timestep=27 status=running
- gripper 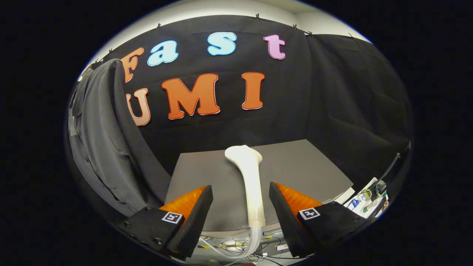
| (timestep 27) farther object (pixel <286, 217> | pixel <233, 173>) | pixel <233, 173> |
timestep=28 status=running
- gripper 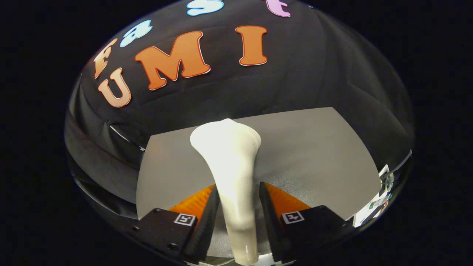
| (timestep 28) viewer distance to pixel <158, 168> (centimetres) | 20.7 |
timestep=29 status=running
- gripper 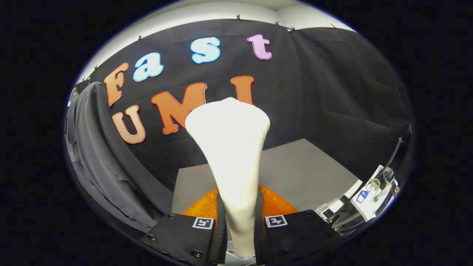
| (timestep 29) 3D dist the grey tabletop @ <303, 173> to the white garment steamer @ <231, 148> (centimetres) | 33.0 |
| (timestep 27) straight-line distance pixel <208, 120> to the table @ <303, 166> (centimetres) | 70.7 |
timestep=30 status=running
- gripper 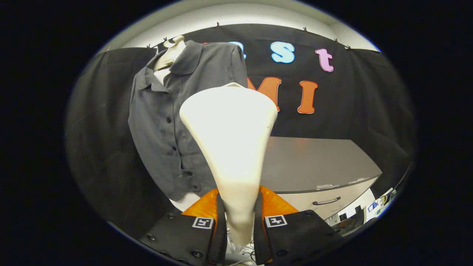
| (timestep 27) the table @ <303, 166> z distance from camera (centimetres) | 36.5 |
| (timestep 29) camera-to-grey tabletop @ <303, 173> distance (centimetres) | 33.5 |
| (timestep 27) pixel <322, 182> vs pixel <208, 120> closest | pixel <322, 182> |
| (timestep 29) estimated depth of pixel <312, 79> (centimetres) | 82.7 |
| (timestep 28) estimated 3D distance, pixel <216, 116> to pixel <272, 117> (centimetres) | 59.1 |
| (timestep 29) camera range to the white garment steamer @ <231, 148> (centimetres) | 11.1 |
